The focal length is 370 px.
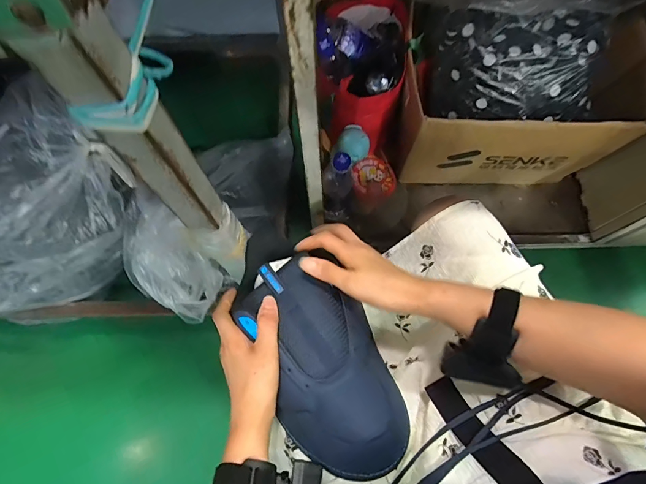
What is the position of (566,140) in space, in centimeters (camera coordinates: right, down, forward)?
(46.0, -19.2, 69.6)

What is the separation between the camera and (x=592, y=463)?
34.0 cm

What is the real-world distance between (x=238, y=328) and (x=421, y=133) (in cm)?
48.8

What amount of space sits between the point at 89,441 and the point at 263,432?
47.63 inches

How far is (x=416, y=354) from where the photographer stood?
43.0cm

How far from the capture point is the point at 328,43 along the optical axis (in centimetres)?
61.0

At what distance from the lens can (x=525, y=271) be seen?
1.460 ft

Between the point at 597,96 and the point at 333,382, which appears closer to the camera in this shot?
the point at 333,382

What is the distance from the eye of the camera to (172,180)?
254 millimetres

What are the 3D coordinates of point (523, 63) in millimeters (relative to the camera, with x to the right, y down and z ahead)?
(338, -302, 623)

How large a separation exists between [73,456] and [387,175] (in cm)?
135.4

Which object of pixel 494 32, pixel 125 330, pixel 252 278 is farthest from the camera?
pixel 125 330

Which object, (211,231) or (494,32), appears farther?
(494,32)

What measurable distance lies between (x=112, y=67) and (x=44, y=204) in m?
0.70

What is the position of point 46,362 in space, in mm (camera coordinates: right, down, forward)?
(-760, 331, 1014)

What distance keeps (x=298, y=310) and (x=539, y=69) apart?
0.58 m

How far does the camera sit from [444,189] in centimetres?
88.8

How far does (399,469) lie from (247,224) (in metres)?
0.52

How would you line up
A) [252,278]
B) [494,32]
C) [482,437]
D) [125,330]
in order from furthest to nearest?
[125,330]
[494,32]
[252,278]
[482,437]

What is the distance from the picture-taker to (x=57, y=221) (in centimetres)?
71.2

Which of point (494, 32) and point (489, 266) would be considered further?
point (494, 32)

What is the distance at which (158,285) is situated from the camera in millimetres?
720

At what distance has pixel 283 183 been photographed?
34.48 inches
